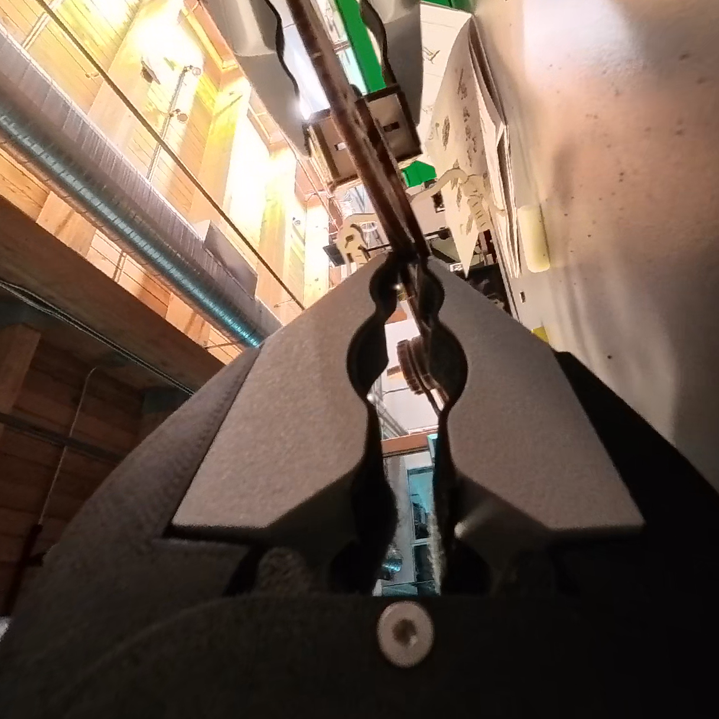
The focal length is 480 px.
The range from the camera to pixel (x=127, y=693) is 5.2 centimetres.
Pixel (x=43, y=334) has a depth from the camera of 312.9 centimetres.
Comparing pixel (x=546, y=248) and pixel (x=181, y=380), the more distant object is pixel (x=181, y=380).
